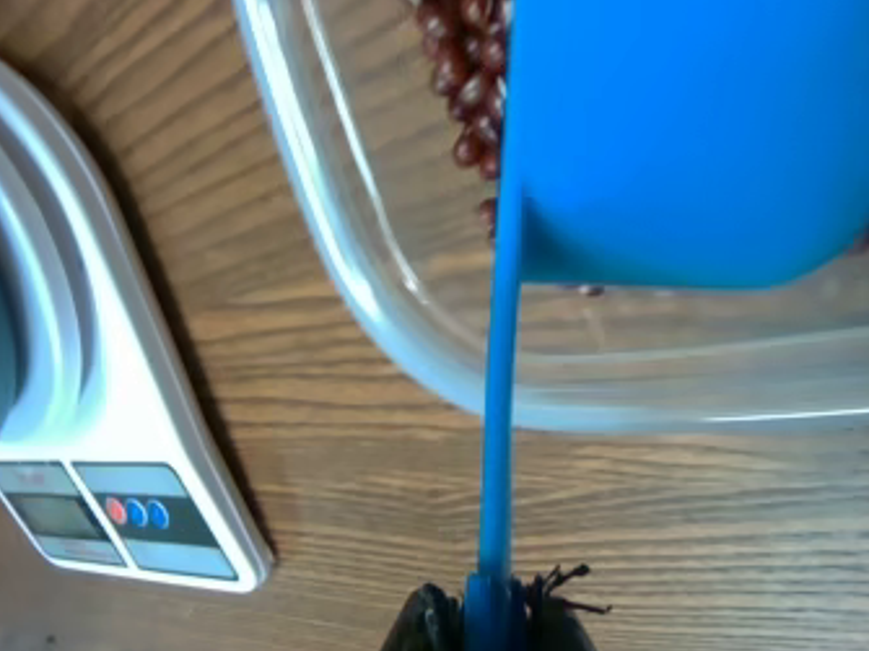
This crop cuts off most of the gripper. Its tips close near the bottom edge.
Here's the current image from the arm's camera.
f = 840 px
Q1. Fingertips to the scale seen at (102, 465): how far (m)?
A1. 0.275

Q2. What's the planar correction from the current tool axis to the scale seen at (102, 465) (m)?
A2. left by 0.159 / down by 0.109

